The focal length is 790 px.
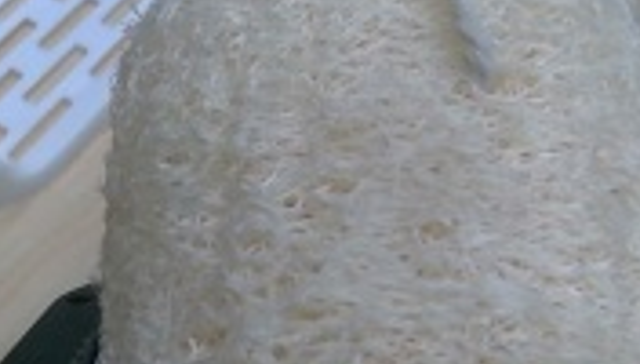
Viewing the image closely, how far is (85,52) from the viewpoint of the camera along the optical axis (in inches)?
8.63

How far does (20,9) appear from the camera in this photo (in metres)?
0.227

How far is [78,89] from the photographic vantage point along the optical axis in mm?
211

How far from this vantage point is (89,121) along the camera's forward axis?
8.02 inches

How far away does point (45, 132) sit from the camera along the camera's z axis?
0.203 metres

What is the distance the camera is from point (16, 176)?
0.190 meters

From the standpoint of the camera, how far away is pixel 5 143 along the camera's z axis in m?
0.201
